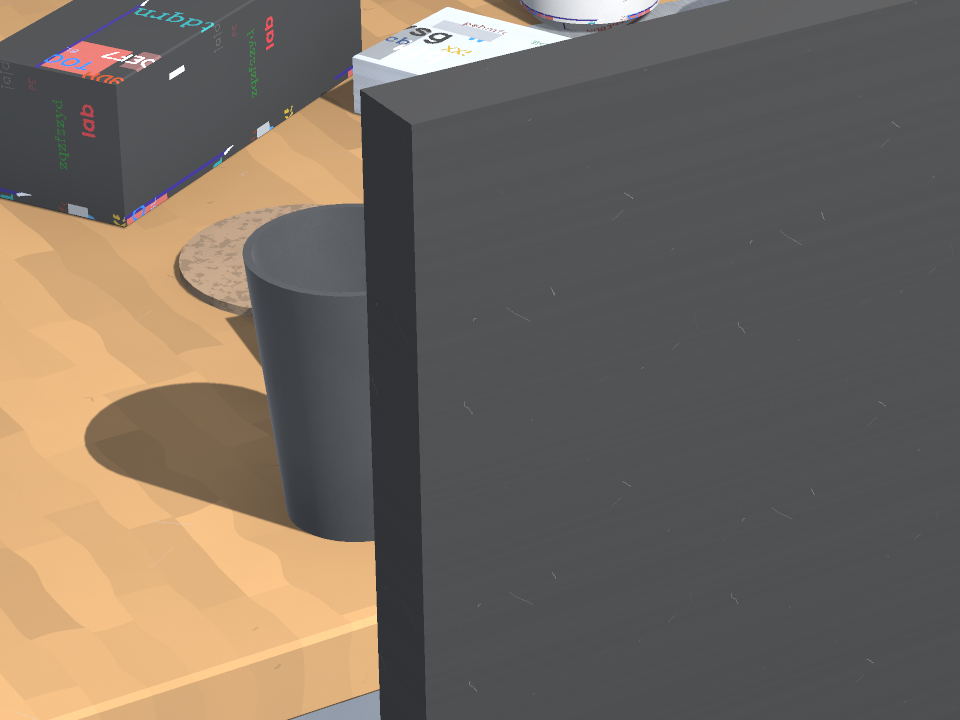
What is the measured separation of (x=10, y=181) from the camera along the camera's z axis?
4.614 ft

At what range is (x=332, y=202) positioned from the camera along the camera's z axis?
1406mm

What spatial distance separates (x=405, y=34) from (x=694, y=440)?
0.810m

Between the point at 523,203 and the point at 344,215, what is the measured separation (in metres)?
0.515

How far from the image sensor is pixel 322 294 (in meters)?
1.107

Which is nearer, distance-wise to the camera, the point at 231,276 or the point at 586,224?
the point at 586,224

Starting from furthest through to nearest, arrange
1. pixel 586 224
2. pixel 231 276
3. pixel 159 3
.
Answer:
1. pixel 159 3
2. pixel 231 276
3. pixel 586 224

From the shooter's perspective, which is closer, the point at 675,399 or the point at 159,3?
the point at 675,399

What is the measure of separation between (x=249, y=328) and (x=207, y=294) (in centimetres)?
2.8

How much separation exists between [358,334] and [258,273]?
40 mm

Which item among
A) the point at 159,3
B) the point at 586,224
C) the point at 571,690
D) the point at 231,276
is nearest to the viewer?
the point at 586,224

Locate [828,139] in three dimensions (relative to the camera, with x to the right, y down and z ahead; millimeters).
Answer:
(71, -45, 690)

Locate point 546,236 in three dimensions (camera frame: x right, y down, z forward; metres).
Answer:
(0.013, -0.024, 0.662)

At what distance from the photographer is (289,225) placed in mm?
1161

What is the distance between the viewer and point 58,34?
1403 mm

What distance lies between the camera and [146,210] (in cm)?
139.7

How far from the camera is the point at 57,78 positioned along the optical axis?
1370mm

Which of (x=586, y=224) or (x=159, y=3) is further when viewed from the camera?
(x=159, y=3)

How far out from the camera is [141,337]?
1300mm

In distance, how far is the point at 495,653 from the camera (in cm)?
69.9

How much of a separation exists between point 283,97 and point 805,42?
32.03 inches

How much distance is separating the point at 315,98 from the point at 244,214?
12.7 cm

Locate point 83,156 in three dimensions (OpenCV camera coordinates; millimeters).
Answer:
(-161, -83, 1381)
